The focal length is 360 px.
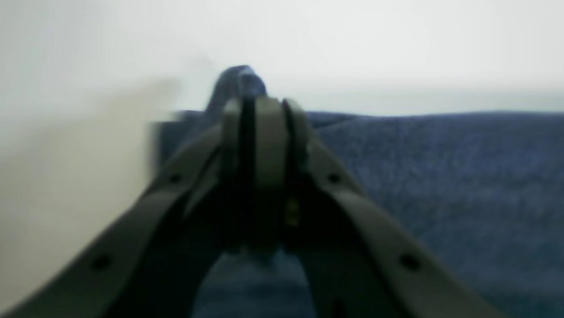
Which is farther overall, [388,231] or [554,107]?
[554,107]

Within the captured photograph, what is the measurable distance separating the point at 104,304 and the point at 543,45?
0.600ft

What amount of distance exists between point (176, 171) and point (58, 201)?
0.12 meters

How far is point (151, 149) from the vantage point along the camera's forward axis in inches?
6.56

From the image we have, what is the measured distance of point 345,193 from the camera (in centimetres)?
8.4

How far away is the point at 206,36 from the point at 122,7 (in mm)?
48

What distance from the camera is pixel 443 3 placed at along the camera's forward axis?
15.9 centimetres

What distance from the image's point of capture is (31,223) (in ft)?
0.56

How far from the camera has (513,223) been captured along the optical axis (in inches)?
5.60

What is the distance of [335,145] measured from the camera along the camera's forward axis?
14.2cm

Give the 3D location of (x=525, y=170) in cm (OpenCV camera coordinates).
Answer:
(9.2, 0.4, 14.3)

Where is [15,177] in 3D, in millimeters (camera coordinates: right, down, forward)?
(-134, 9, 174)

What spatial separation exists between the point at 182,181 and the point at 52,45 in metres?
0.15

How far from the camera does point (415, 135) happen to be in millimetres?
143

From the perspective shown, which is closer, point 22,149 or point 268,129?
point 268,129

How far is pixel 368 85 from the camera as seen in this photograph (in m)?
0.16

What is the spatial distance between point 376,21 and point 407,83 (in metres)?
0.03

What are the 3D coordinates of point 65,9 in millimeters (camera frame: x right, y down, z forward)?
(-112, -78, 177)

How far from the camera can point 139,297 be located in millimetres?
62

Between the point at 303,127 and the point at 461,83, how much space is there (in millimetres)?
92
